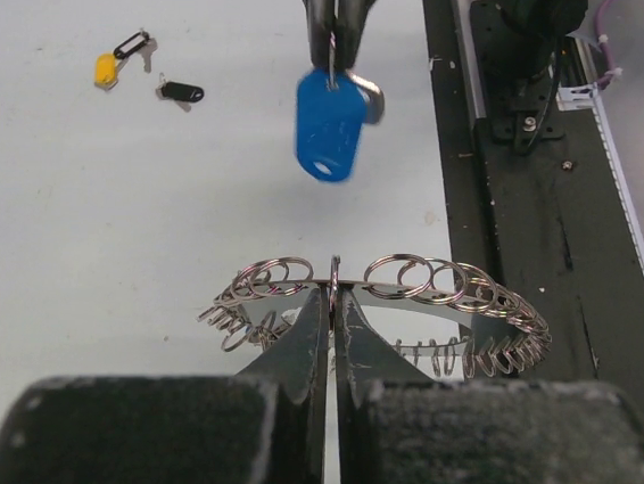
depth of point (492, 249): 0.400m
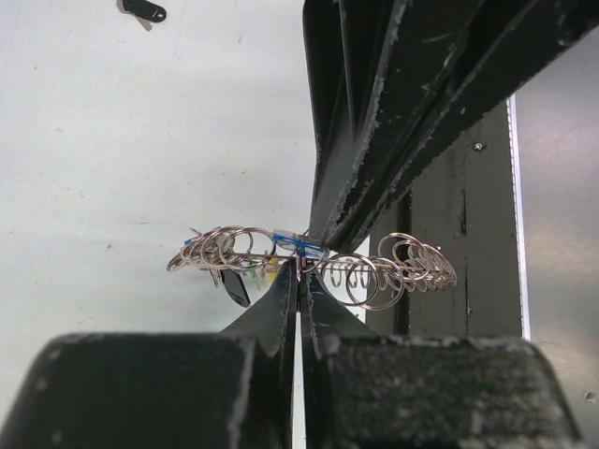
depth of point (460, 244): 0.382m
